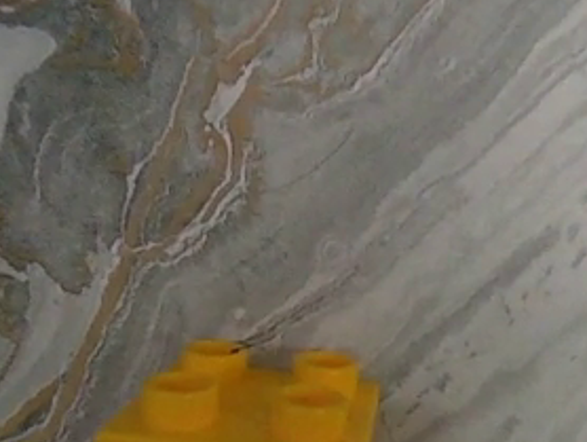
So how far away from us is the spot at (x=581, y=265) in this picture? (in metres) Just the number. 0.119
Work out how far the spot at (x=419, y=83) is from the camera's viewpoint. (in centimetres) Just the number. 12.0
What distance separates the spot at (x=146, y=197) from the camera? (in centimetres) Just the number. 12.8
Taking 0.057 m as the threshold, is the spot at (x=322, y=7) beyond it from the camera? yes
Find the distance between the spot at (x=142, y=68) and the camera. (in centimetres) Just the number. 12.6
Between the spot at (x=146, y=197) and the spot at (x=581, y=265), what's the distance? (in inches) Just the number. 2.6
